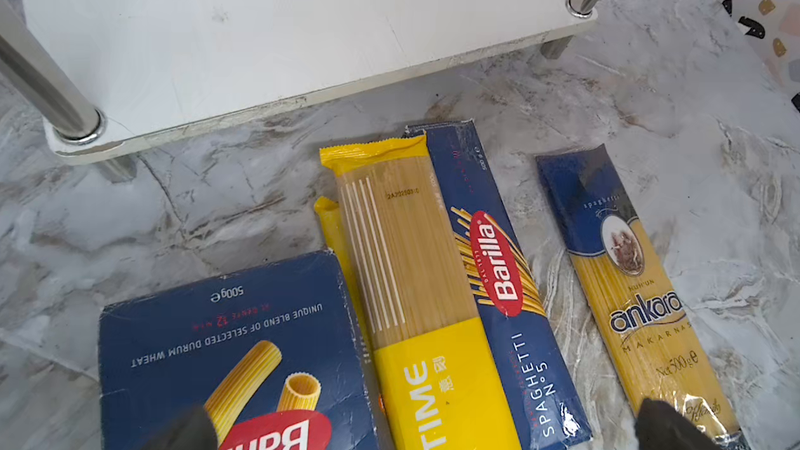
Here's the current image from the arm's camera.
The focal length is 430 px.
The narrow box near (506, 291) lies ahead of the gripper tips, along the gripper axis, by 20.3 cm.
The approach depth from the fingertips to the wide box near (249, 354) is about 12.2 cm.
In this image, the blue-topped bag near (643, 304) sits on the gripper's right.
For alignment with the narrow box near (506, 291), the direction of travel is right.
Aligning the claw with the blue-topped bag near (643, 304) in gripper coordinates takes 18.8 cm to the right and 16.9 cm down.
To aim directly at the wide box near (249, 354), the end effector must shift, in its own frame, down.
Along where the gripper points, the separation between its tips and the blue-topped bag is 22.7 cm.
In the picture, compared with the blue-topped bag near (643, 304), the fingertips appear lower.
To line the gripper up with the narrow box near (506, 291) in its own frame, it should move 6.2 cm to the right and 13.6 cm down.
